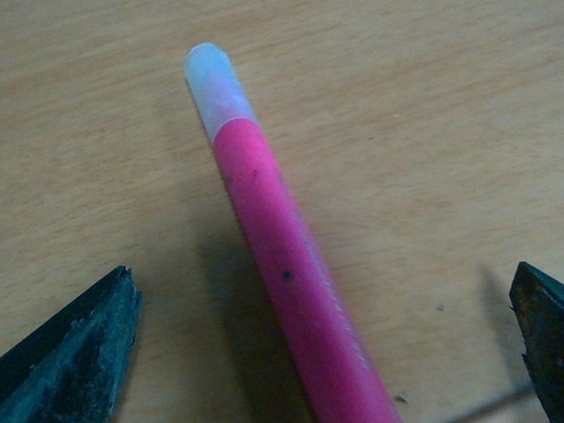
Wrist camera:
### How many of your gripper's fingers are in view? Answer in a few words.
Two fingers

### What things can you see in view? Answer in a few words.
Pink stick with pale tip, wooden surface, dark gripper fingers

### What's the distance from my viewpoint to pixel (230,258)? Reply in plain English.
About 4.7 inches.

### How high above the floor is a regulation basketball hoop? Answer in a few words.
10 feet (about 3.05 metres)

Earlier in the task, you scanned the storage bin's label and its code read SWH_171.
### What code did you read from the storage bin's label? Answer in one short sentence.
The storage bin's label code was SWH_171.

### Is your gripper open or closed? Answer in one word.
Open

